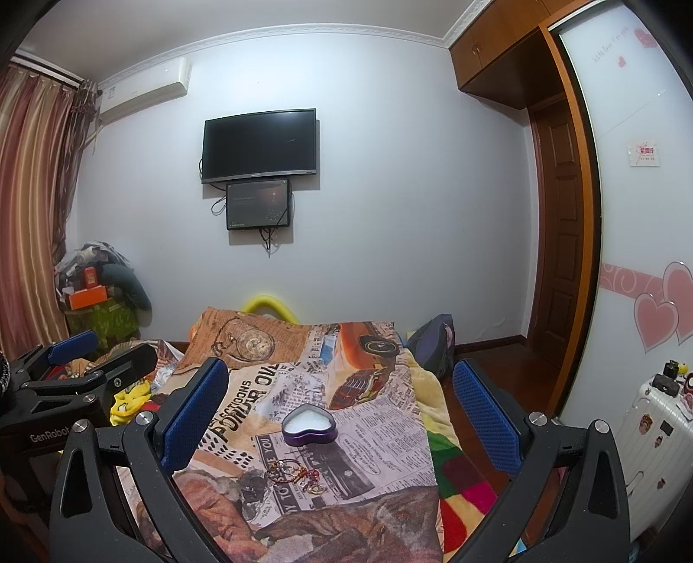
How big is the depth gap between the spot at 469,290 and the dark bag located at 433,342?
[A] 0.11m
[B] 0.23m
B
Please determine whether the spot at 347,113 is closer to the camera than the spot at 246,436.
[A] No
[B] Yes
A
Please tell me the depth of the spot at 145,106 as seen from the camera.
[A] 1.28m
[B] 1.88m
A
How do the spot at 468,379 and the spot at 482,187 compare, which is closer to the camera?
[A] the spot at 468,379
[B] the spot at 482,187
A
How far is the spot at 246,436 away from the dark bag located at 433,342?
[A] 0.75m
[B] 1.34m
B
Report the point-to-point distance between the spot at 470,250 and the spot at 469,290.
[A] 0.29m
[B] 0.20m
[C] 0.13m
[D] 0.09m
A
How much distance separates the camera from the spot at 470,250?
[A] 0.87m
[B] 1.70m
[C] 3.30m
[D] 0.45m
B
